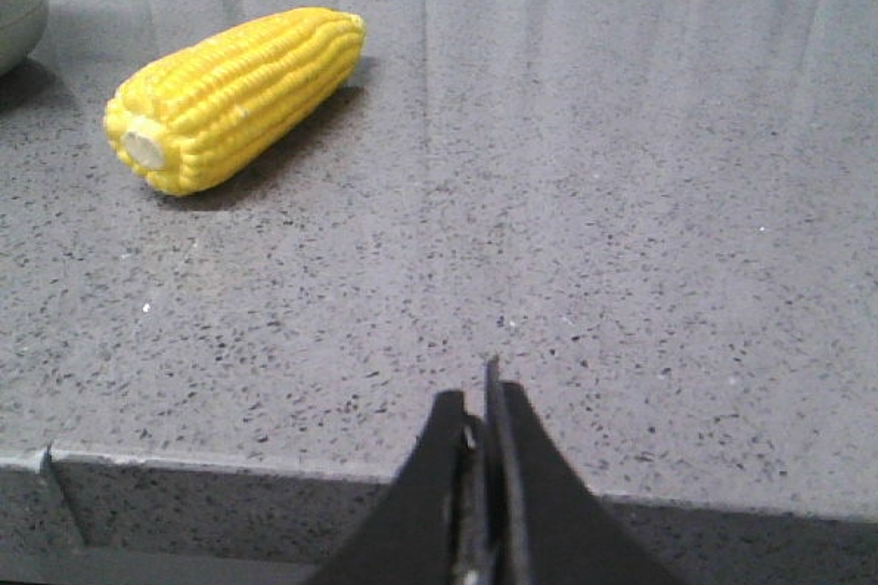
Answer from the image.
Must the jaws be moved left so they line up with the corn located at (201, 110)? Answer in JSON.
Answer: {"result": true}
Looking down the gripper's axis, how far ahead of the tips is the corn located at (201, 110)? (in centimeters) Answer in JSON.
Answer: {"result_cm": 16.8}
